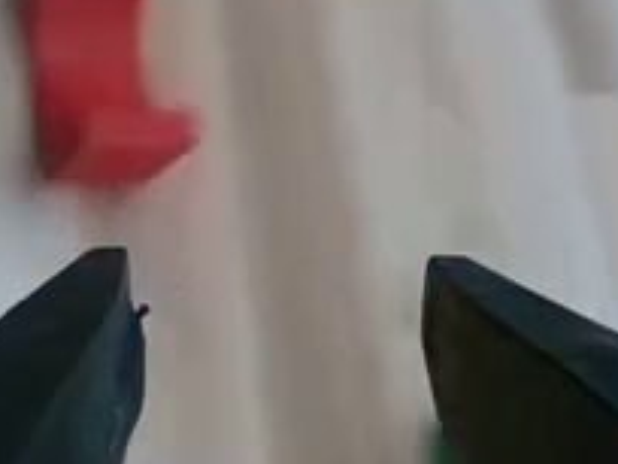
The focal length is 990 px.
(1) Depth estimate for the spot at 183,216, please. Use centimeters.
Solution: 25.4
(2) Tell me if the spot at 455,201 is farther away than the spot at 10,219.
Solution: Yes.
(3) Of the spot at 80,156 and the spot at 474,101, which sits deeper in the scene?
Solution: spot at 474,101
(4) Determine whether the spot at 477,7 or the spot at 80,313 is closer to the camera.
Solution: spot at 80,313
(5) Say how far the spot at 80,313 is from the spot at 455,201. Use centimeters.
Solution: 22.5
